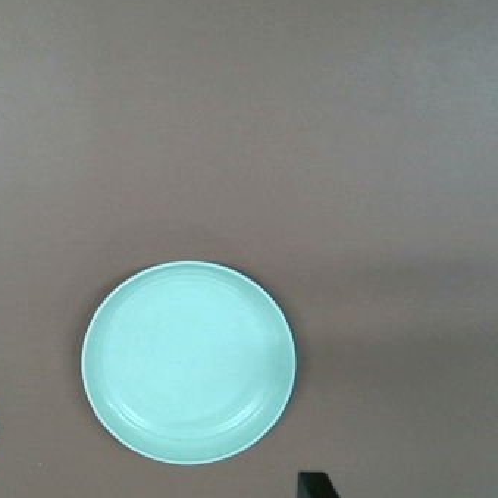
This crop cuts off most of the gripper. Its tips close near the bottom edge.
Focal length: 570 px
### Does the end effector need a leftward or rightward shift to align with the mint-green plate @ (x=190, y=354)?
right

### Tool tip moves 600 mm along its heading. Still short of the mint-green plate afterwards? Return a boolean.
False

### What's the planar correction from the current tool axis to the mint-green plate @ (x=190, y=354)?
Right 31 mm, down 59 mm

